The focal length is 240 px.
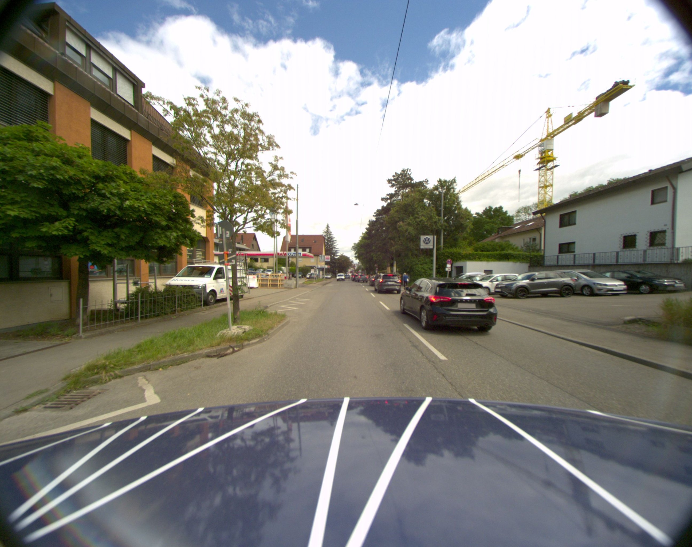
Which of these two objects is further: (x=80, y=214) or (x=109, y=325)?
(x=109, y=325)

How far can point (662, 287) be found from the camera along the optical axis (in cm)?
1313

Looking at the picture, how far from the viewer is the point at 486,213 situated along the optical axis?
258 feet

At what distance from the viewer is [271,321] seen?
25.2ft

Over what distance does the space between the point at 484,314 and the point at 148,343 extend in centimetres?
747

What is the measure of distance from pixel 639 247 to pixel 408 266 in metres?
18.3

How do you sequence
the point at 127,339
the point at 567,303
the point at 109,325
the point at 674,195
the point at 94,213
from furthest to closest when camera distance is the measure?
the point at 674,195, the point at 567,303, the point at 109,325, the point at 127,339, the point at 94,213

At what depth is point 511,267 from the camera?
25176 mm

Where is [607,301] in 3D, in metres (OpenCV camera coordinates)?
(12.78, 1.26, 11.92)

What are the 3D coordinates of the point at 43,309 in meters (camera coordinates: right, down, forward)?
(-8.68, 0.96, 6.94)

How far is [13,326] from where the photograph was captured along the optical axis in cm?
632

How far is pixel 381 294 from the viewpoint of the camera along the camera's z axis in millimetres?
19413

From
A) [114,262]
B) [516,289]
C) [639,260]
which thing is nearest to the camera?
[114,262]

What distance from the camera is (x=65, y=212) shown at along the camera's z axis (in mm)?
5454

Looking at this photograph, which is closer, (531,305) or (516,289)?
(531,305)

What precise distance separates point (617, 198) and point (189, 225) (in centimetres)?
2837

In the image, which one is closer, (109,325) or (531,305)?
(109,325)

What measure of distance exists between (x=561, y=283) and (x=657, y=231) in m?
9.45

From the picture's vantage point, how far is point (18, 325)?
6.41 m

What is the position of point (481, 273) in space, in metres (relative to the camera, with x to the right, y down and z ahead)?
(13.92, -0.30, 25.19)

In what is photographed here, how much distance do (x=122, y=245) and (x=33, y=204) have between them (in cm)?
147

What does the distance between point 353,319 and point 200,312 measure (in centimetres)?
604

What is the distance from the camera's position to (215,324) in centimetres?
731
